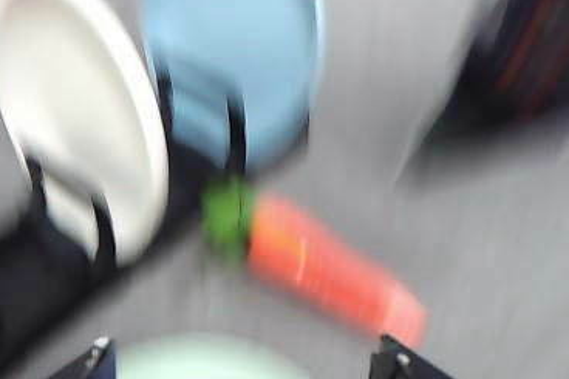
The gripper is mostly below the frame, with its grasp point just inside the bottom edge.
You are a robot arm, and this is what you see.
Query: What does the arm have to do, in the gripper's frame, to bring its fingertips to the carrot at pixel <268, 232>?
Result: right by 15 millimeters; down by 108 millimeters; forward by 339 millimeters
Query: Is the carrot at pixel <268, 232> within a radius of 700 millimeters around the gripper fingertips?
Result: yes
